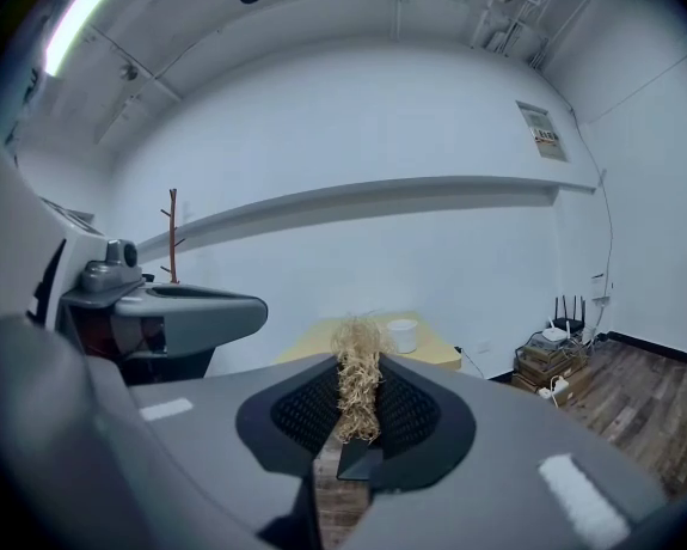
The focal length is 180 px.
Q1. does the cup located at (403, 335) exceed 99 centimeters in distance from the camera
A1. no

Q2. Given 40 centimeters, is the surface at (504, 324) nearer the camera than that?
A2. no

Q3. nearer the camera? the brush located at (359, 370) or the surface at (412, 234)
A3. brush located at (359, 370)

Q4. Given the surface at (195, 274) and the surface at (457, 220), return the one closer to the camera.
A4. surface at (457, 220)

